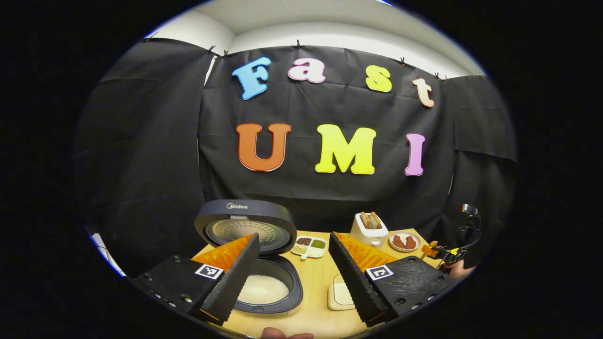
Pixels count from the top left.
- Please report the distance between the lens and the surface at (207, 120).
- about 76.1 centimetres
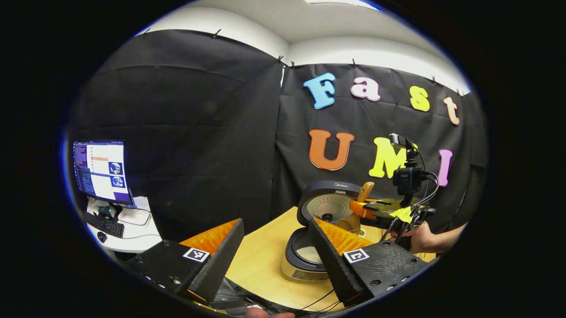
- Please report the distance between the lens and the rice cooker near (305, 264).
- about 29.5 centimetres
